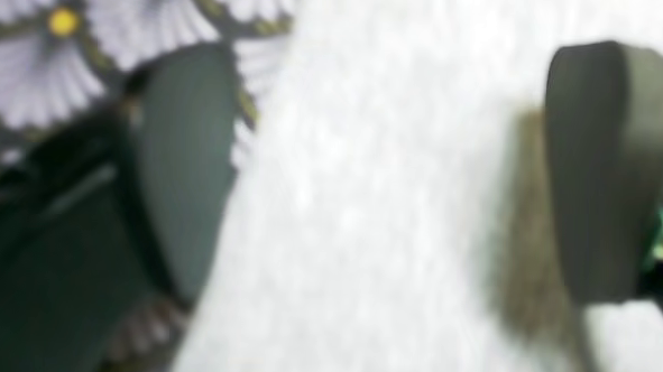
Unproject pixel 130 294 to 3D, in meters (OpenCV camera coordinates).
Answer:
(-0.028, 0.015, 0.092)

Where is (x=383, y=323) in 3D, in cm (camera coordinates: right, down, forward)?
(1.2, 2.9, 13.5)

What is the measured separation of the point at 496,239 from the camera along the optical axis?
0.133 metres

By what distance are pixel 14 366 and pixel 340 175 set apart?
0.257ft

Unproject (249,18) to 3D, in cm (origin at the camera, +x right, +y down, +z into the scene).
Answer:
(-1.9, -4.0, 14.3)

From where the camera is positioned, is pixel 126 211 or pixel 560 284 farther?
pixel 560 284

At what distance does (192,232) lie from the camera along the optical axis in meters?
0.099

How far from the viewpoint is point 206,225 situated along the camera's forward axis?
103 millimetres

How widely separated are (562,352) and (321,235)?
0.189 ft

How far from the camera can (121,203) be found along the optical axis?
84mm

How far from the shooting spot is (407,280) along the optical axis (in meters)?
0.135

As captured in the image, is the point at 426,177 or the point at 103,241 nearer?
the point at 103,241

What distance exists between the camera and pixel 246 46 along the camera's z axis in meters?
0.142

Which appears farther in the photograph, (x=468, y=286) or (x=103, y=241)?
(x=468, y=286)

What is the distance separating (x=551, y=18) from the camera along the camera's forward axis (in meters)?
0.134

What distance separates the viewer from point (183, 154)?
3.71 inches

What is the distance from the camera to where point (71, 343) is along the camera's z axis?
8.1cm

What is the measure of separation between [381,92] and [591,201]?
2.44 inches

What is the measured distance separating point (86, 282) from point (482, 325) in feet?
0.272

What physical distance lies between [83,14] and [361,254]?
0.086 metres
